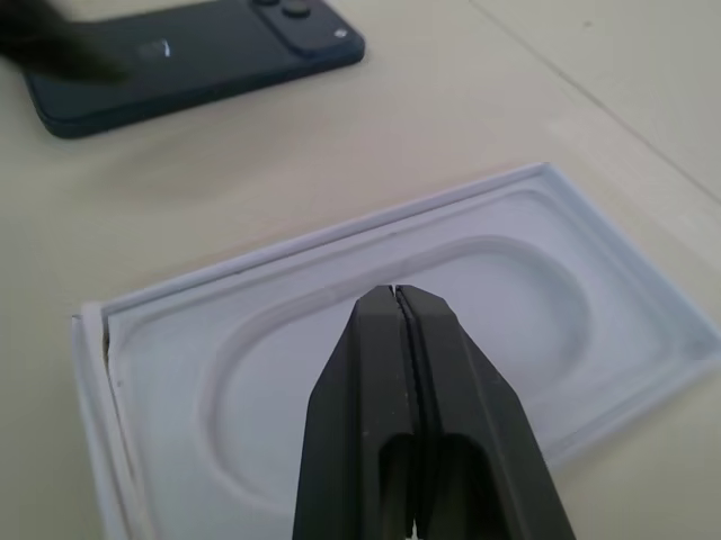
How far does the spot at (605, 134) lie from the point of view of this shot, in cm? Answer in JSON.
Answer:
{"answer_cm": 24.4}
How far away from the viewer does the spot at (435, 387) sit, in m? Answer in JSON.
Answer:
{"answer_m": 0.062}
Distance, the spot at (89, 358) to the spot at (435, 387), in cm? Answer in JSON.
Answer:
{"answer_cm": 10.3}
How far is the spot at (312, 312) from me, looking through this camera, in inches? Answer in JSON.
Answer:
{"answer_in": 5.4}
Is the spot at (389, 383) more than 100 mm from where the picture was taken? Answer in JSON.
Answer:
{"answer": false}
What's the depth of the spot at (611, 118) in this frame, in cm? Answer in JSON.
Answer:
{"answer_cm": 25.3}
